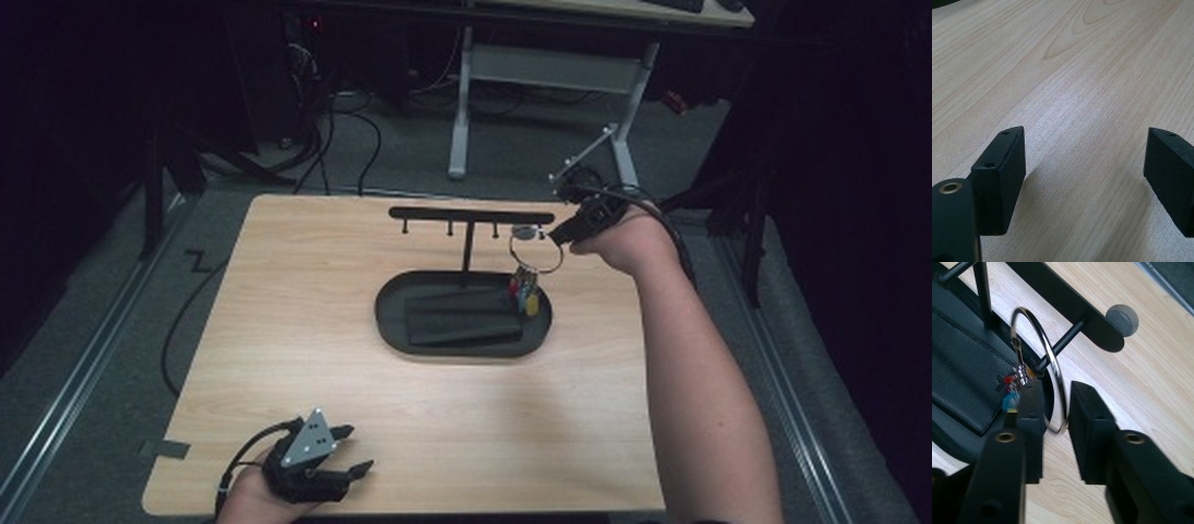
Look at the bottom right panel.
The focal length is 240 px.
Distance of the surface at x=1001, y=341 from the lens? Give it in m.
roughly 0.305 m

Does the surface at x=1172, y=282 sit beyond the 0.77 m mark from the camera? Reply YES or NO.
YES

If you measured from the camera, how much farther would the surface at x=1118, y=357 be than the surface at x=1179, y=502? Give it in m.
roughly 0.288 m

